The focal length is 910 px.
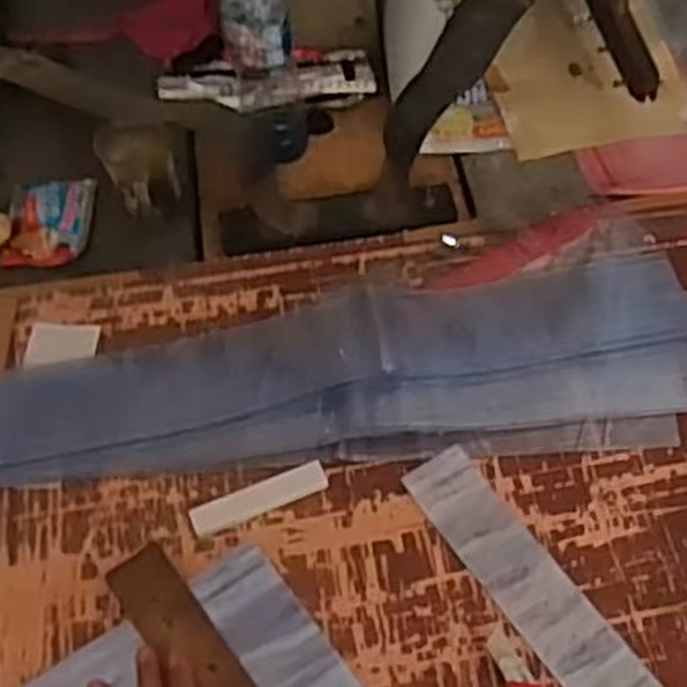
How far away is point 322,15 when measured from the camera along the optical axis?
3.597 ft

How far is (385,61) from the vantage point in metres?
1.127

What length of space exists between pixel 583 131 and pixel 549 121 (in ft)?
0.145

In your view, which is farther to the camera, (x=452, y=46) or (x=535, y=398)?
(x=452, y=46)

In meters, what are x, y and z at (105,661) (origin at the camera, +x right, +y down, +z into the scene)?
(-0.178, 0.243, 0.710)

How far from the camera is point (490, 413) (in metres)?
0.811

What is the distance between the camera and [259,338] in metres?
0.892

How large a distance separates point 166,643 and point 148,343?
307 millimetres

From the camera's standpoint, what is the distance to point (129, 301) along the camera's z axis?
948mm

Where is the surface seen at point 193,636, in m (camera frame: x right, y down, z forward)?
(-0.113, 0.225, 0.705)

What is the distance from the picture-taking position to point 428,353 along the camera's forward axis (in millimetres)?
836

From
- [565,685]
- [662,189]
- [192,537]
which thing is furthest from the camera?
[662,189]

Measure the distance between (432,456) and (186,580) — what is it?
227 millimetres

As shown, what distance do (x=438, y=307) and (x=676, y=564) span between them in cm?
33.0

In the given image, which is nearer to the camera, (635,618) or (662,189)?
(635,618)

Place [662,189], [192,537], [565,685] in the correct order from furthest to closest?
[662,189], [192,537], [565,685]

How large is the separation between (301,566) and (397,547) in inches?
3.13

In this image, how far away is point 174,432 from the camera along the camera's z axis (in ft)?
2.733

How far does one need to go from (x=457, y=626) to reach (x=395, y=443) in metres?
0.178

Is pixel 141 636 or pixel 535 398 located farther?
pixel 535 398

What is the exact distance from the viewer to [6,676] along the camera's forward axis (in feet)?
2.381

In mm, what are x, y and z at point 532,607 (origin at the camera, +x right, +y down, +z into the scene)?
(151, 212, 701)

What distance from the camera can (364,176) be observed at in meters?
1.065
